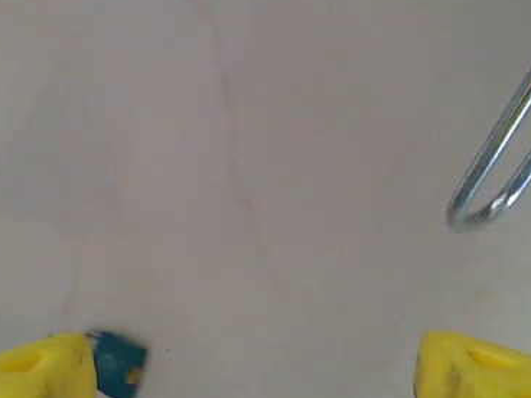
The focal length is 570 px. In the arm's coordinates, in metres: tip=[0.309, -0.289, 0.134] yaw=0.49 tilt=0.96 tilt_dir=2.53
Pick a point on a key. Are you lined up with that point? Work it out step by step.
Key: at (117, 365)
Going straight down, the gripper lands at: (449, 365)
Error right in the image ≈ -0.141 m
Error up in the image ≈ 0.001 m
Image right, in the arm's axes = (cos(yaw), sin(yaw)) = (cos(0.49), sin(0.49)) = (0.882, 0.471)
Image up, in the arm's axes = (-sin(yaw), cos(yaw)) = (-0.471, 0.882)
Move = error right · image right + error up · image up = -0.141 · (0.882, 0.471) + 0.001 · (-0.471, 0.882) = (-0.125, -0.066) m
Goal = tip + move = (0.309, -0.289) + (-0.125, -0.066) = (0.184, -0.355) m
Distance to move = √((-0.125)² + (-0.066)²) = 0.141 m
Lined up (within 0.02 m)? 0.141 ≥ 0.02, so no
